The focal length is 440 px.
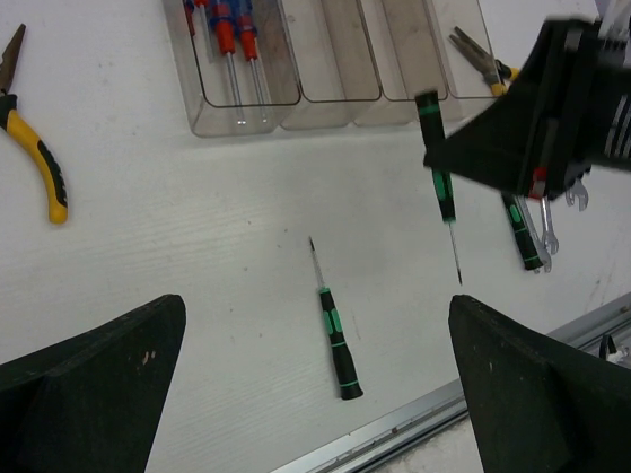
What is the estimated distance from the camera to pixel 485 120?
0.906 feet

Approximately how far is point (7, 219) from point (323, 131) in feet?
0.853

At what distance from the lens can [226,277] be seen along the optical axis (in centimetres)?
35.4

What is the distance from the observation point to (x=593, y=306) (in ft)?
1.761

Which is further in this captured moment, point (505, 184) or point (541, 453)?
point (505, 184)

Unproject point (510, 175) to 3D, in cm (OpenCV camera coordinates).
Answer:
(12.2, -3.8, 27.1)

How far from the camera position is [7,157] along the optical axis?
30.9 centimetres

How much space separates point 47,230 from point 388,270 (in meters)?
0.280

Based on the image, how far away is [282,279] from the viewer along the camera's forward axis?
37.3cm

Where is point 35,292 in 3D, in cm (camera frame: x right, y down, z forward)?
(-18.8, 3.8, 29.9)

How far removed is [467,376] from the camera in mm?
127

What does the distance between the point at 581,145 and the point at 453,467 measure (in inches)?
12.28

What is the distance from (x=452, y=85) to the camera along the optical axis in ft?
1.657

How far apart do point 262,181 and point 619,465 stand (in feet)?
1.133

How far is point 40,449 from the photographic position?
0.077 meters

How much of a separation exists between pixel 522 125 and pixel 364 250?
0.615 feet

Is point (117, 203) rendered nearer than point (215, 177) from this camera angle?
Yes

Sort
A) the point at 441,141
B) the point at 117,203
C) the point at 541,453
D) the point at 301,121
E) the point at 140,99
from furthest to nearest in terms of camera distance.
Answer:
the point at 301,121, the point at 140,99, the point at 117,203, the point at 441,141, the point at 541,453

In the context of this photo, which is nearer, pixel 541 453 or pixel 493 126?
pixel 541 453

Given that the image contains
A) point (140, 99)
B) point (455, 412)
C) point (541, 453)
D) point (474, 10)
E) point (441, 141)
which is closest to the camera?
point (541, 453)

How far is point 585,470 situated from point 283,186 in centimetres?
34.1

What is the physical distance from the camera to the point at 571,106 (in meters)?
0.229

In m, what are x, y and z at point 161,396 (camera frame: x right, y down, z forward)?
(-0.046, 0.048, 0.131)
